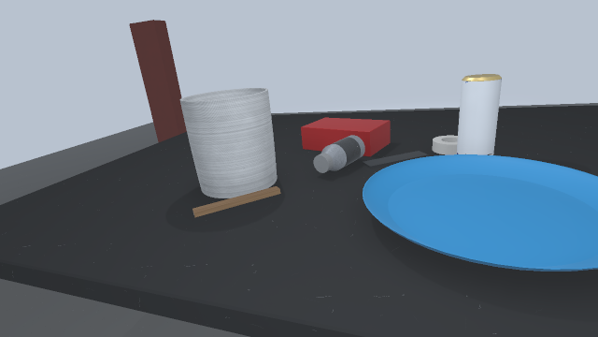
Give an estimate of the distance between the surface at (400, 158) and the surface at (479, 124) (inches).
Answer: 5.2
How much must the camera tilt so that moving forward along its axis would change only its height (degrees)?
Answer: 70
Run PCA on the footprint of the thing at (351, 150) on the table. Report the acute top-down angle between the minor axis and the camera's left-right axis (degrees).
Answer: 42
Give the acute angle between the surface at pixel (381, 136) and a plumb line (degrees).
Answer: 0
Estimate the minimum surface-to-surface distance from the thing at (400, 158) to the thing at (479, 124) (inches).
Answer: 1.8
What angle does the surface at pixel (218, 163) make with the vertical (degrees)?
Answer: 2
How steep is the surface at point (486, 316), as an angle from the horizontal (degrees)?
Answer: 0
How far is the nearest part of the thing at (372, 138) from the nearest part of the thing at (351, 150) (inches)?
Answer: 0.7
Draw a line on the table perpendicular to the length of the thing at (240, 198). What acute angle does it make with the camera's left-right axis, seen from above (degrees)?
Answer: 66
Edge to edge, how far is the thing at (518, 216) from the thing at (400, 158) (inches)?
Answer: 2.6
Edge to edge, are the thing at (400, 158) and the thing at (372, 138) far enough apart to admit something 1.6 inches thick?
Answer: No
